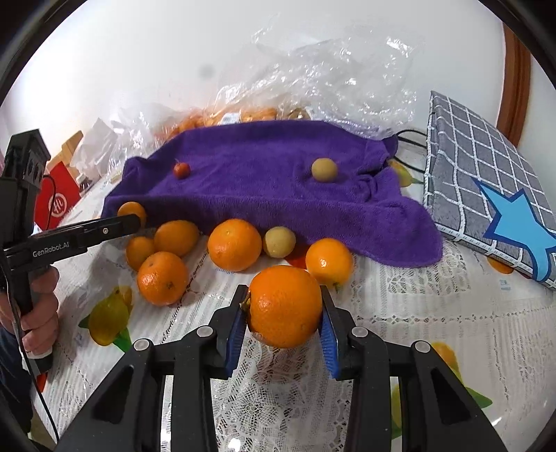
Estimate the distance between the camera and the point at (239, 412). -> about 9 cm
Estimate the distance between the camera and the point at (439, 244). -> about 14 cm
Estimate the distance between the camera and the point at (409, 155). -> about 26 cm
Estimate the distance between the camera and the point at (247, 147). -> about 31 cm
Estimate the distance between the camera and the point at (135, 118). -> about 31 cm
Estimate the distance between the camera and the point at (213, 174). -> about 26 cm
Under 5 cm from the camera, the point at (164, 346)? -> no
